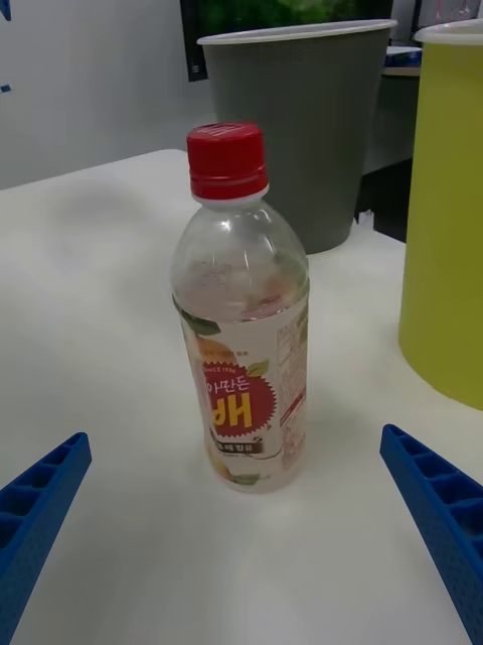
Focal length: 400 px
> I'm trying to figure out which is smaller in real life, the red screw cap @ [227, 159] or the bottle. Which is it?
red screw cap
> Is the bottle down or up from the red screw cap @ [227, 159] as it appears in the image?
down
